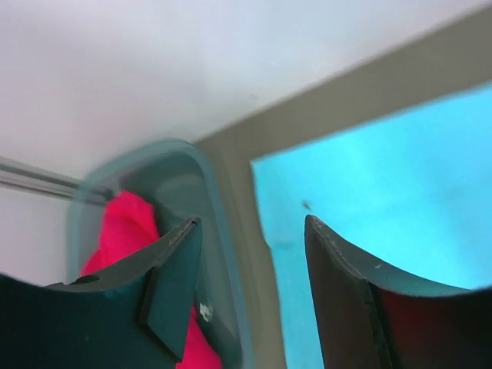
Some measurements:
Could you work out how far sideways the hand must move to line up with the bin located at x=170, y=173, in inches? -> 5.1in to the left
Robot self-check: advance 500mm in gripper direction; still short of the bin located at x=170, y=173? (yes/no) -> No
